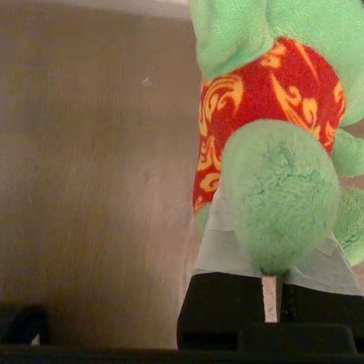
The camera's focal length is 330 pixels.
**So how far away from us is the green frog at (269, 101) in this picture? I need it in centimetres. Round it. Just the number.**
10

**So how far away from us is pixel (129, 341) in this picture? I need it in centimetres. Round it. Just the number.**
60

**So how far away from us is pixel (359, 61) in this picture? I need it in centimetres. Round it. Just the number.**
12

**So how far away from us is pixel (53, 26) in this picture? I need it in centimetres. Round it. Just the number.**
58

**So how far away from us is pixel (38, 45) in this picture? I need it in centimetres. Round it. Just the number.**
59

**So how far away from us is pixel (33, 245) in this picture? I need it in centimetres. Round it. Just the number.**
62

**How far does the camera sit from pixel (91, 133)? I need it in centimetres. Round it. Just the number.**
59

